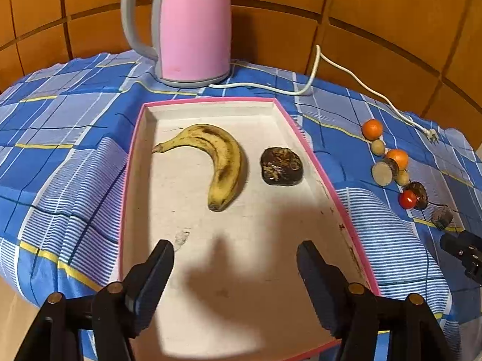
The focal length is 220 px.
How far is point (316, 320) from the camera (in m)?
0.145
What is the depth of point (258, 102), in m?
0.299
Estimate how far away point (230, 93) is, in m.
0.356
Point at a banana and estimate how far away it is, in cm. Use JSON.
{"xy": [207, 138], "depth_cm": 23.8}
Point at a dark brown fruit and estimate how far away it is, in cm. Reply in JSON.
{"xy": [281, 165], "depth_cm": 21.9}
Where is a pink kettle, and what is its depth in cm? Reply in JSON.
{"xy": [191, 5], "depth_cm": 25.4}
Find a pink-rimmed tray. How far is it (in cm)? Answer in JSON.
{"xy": [235, 312], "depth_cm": 14.7}
